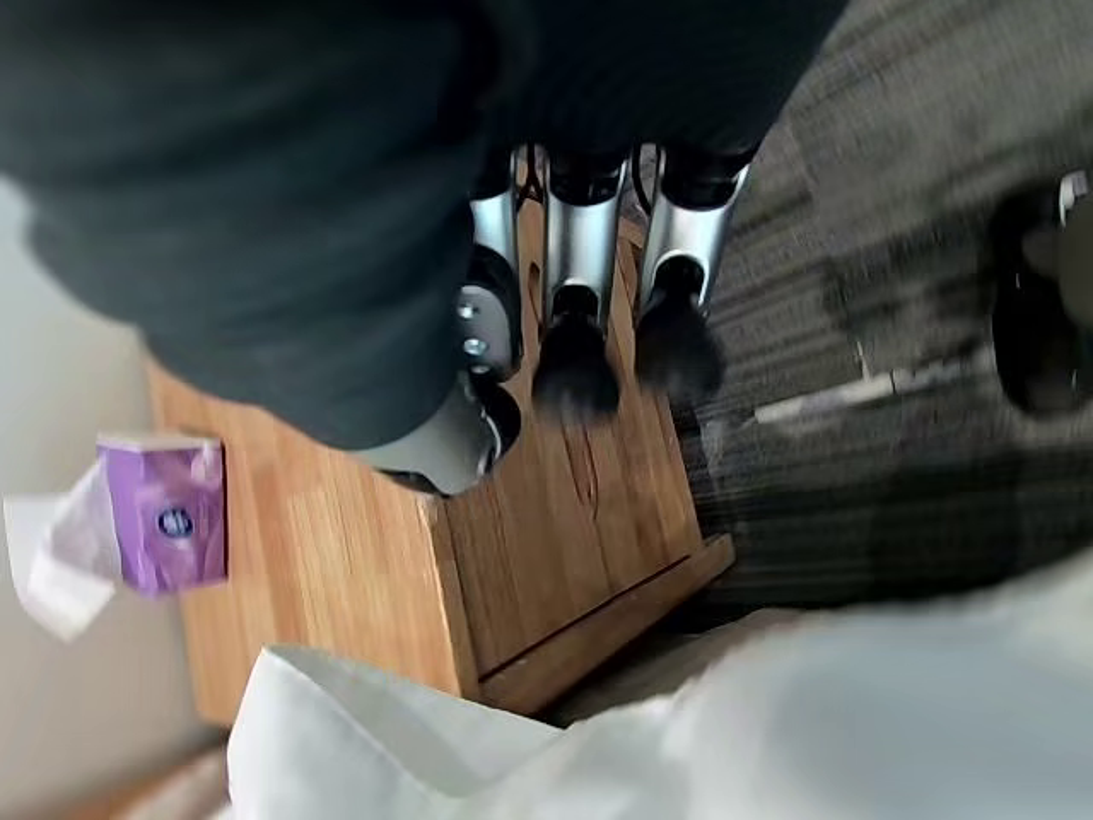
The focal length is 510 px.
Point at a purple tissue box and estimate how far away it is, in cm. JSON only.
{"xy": [164, 479], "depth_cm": 37.7}
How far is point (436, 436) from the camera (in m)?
0.092
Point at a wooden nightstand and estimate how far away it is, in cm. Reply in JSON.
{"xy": [496, 593], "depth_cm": 36.3}
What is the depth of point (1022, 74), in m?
0.490
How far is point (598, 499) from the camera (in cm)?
49.4
